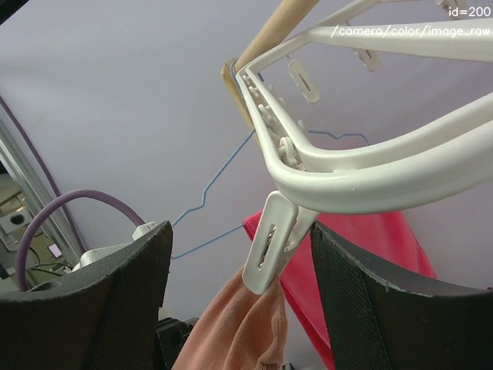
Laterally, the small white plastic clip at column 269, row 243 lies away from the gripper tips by 1.4 cm to the right.
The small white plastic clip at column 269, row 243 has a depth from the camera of 14.6 cm.
